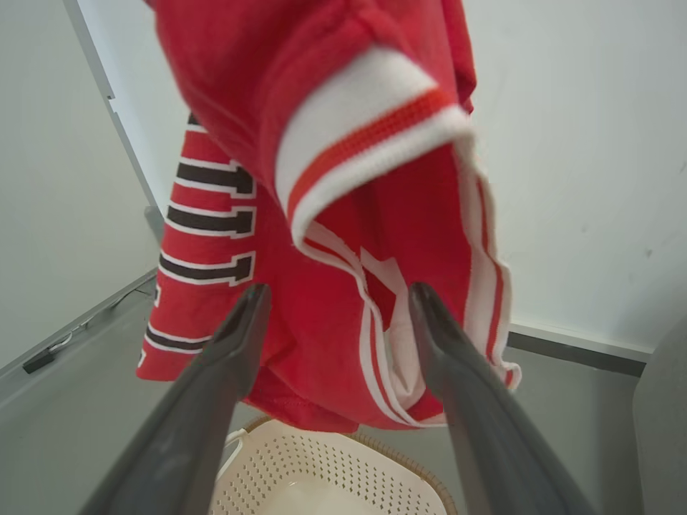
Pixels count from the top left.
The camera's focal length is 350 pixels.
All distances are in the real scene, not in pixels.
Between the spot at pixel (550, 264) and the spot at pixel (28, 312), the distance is 1.038 metres.
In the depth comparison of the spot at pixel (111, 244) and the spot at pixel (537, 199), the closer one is the spot at pixel (537, 199).
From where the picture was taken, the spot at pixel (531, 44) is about 0.438 metres away.
